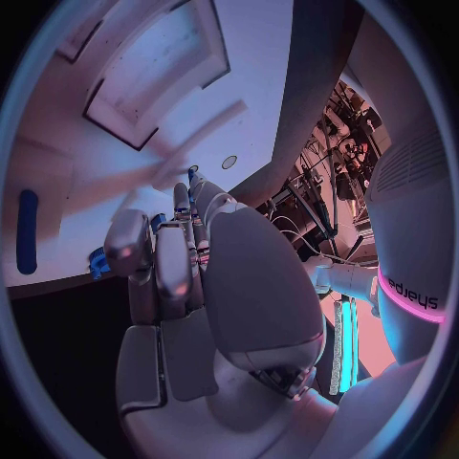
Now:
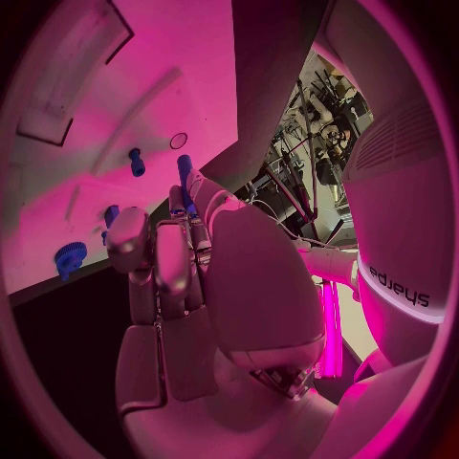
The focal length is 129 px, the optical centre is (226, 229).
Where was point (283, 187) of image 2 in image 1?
[303, 203]
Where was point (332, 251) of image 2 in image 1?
[352, 267]
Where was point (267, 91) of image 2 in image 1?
[300, 119]
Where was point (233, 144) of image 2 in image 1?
[266, 165]
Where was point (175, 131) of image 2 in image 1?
[228, 154]
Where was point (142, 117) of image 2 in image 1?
[207, 139]
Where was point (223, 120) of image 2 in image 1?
[264, 145]
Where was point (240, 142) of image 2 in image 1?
[272, 162]
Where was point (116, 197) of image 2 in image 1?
[164, 207]
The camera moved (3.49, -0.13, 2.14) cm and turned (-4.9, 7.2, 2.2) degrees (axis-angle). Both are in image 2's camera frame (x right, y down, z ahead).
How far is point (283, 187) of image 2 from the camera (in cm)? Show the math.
Match in image 1: (303, 203)
Lens distortion: too large to triangulate
Depth ≈ 60.8 cm
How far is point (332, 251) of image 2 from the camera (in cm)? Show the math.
Match in image 1: (352, 267)
Lens distortion: too large to triangulate
Depth ≈ 34.9 cm
